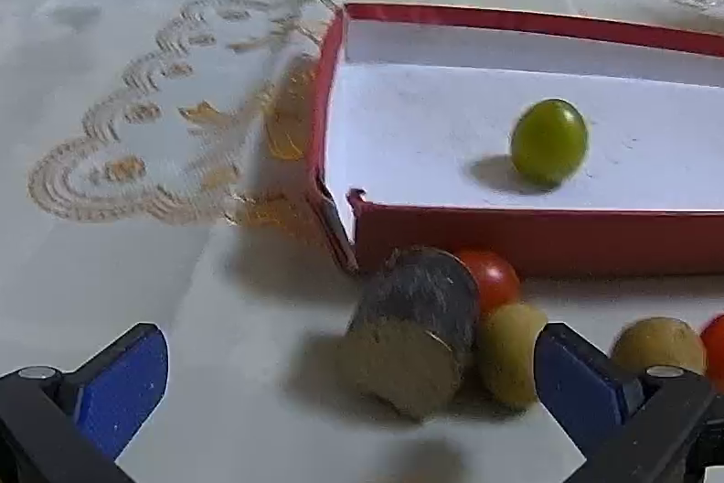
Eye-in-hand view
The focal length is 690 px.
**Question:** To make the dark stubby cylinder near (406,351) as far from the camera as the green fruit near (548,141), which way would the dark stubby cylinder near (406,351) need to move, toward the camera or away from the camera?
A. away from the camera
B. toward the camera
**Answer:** A

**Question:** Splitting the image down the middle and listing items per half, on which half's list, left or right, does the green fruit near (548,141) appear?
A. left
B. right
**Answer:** B

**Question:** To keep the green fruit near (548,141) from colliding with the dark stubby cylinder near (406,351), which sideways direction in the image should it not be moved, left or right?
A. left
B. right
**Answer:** A

